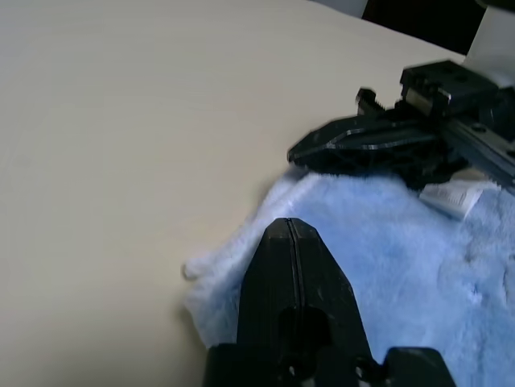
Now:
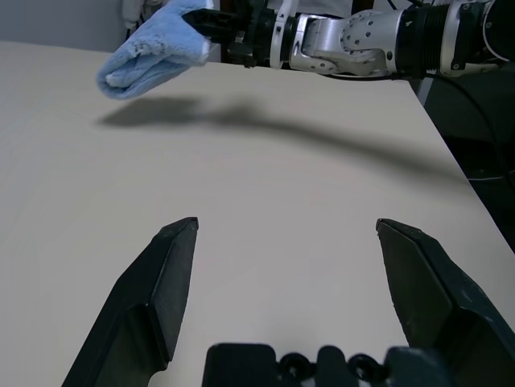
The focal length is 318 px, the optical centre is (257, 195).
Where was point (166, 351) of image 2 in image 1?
on the gripper
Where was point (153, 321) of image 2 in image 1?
on the gripper
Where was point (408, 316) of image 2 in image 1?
on the gripper
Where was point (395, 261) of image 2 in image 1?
on the gripper
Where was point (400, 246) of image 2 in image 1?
on the gripper
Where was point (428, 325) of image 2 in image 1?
on the gripper
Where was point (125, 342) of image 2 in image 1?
on the gripper
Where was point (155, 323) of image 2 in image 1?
on the gripper
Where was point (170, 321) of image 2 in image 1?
on the gripper
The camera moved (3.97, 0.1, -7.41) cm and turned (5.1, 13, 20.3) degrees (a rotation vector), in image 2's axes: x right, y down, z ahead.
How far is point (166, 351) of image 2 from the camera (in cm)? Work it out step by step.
In image 1: it moves with the camera, so can't triangulate
Depth ≈ 8.1 cm
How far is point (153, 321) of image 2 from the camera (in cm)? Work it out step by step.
In image 1: it moves with the camera, so can't triangulate
Depth ≈ 7.5 cm
